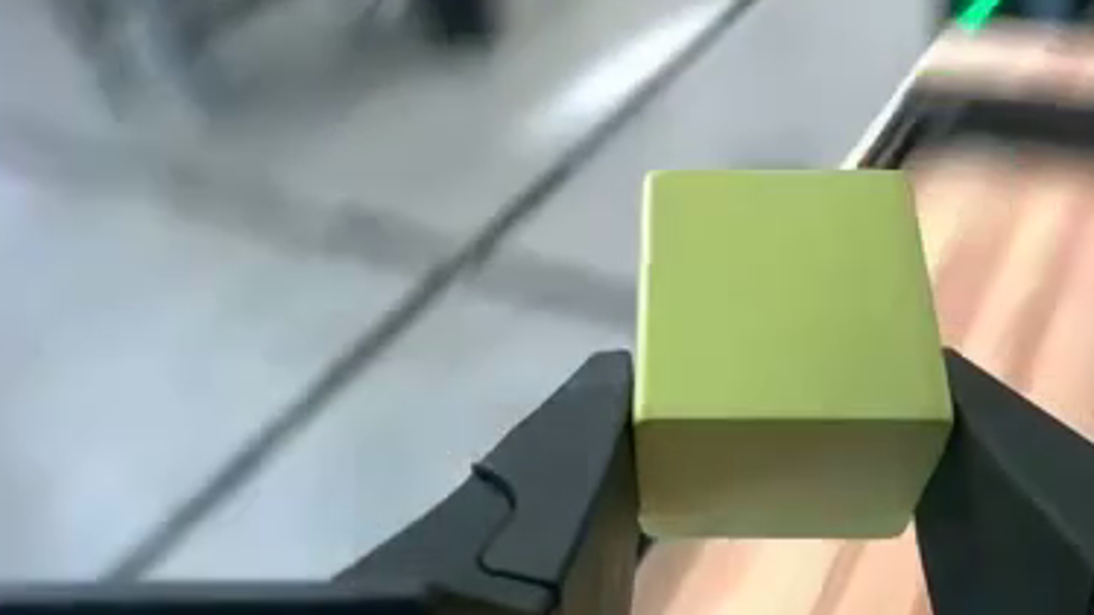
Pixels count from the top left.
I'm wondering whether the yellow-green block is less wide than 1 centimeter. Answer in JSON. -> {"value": false}
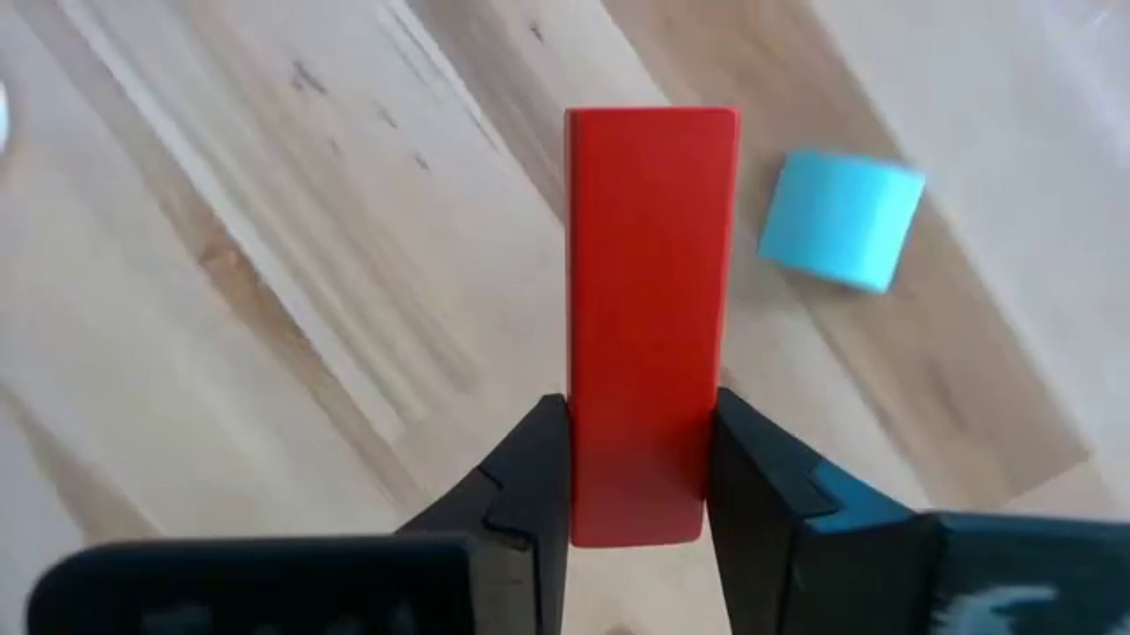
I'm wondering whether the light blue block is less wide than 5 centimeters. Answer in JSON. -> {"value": true}
